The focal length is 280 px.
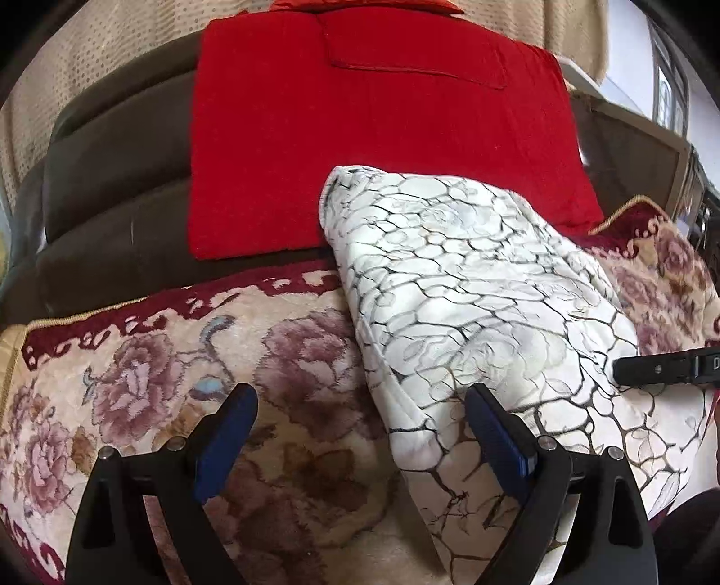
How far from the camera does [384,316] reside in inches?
6.99

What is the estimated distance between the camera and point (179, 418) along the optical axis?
0.191 meters

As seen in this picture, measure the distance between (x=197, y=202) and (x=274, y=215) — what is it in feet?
0.403

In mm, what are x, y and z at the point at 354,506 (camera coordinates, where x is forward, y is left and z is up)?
(141, 3, -123)

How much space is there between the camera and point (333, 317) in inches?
10.45

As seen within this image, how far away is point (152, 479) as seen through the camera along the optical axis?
0.160ft

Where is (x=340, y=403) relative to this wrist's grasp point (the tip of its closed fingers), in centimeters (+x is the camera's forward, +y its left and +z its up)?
(6.6, 1.3, -3.5)

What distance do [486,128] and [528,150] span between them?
0.102 m

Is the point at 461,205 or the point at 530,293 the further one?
the point at 461,205

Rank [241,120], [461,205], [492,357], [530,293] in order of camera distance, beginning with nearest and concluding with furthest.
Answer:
1. [492,357]
2. [530,293]
3. [461,205]
4. [241,120]

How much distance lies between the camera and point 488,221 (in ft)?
0.741

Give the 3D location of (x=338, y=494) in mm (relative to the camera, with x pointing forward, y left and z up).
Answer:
(146, 13, -117)

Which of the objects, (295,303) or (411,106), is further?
(411,106)

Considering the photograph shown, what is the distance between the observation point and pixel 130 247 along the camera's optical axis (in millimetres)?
327

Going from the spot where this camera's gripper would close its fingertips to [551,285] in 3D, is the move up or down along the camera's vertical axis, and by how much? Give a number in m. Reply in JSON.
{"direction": "up", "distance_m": 0.054}

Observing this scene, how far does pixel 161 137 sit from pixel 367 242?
418 millimetres

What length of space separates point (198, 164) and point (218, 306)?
22.8 cm

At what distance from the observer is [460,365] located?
14.0 cm

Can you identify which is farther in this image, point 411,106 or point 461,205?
point 411,106

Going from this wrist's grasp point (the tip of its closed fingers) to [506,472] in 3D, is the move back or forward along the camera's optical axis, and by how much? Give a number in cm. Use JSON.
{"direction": "back", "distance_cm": 5.7}

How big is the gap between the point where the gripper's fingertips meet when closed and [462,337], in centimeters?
6.7

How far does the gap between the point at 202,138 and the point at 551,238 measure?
0.477 metres

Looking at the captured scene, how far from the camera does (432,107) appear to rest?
0.361 metres

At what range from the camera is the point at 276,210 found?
0.367 m

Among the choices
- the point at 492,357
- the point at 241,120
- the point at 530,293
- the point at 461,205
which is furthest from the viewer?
the point at 241,120

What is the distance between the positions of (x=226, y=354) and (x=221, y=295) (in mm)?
105

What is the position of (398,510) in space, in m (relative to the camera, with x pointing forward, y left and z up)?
(0.139, -0.025, -0.126)
